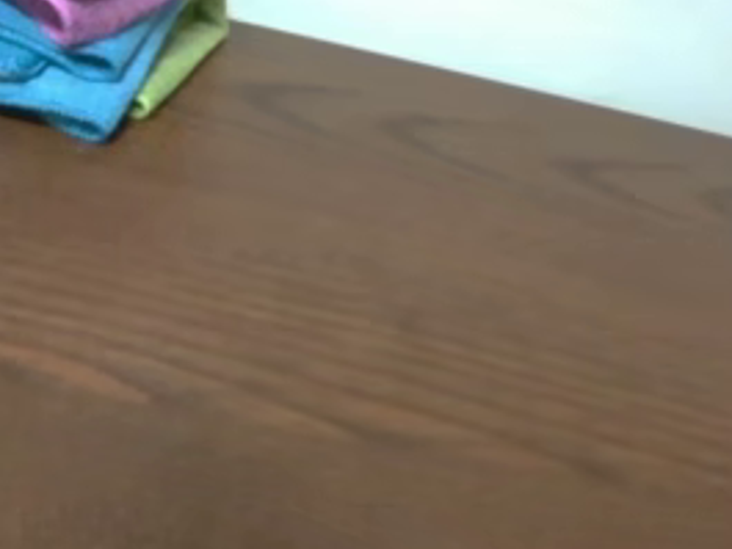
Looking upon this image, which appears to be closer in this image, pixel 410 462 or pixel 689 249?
pixel 410 462

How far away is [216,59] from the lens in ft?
1.80

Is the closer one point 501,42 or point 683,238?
point 683,238

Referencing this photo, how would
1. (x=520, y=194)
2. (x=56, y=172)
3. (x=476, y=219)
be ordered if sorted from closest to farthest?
(x=56, y=172) → (x=476, y=219) → (x=520, y=194)

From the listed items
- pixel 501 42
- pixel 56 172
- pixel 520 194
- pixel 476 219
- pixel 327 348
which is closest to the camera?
pixel 327 348

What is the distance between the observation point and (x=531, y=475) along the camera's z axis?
13.13 inches

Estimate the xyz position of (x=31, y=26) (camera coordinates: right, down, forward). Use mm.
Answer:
(-157, -116, 425)

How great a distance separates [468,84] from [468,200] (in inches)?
5.94

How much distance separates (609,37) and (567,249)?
22.5cm

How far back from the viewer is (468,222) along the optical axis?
0.47 meters

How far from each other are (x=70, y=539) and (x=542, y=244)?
0.28 meters

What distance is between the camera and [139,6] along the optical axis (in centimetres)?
44.6

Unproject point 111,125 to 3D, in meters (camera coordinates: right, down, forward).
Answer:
(-0.123, -0.072, 0.438)

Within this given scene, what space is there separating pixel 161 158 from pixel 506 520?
0.816 feet

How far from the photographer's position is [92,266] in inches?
14.62

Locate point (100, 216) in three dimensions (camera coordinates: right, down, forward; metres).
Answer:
(-0.117, -0.026, 0.400)

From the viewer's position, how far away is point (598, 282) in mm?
448

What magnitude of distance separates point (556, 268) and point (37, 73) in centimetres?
27.0

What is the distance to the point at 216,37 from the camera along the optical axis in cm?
55.3

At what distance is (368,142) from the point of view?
20.12 inches

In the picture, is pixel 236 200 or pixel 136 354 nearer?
pixel 136 354

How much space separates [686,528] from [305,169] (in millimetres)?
255

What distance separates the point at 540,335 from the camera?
0.40 metres
